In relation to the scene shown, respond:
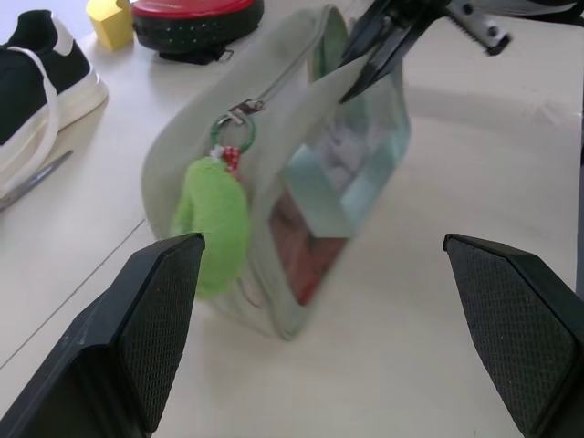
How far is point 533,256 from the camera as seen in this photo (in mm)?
74

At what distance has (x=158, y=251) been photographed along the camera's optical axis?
0.078 meters

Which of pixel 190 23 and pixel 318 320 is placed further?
pixel 190 23

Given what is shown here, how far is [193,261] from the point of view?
9.2 centimetres

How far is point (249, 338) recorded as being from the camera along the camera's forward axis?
0.268m

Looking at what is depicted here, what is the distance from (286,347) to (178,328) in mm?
196

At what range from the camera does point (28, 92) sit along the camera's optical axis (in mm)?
395

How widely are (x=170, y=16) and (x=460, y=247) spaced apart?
0.532 metres

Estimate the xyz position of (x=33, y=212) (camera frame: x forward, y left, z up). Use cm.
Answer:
(37.3, 27.0, 1.1)

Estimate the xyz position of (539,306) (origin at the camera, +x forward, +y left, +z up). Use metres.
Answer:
(0.065, -0.045, -0.015)

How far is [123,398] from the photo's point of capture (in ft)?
0.203

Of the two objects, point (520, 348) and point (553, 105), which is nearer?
point (520, 348)

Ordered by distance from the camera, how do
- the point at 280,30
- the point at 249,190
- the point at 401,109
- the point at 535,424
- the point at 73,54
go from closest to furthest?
the point at 535,424 → the point at 249,190 → the point at 280,30 → the point at 401,109 → the point at 73,54

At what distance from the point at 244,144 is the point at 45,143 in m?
0.348

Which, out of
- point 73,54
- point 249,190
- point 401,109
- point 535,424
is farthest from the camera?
point 73,54

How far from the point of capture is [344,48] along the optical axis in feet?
0.843

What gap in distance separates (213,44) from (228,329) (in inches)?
17.25

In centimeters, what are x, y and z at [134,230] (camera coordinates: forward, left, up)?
(35.0, 15.3, -0.8)

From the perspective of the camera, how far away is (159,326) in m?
0.071

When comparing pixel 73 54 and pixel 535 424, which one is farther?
pixel 73 54

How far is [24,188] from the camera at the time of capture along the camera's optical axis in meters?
0.395

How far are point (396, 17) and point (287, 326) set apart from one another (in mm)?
230

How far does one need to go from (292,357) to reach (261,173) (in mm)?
141
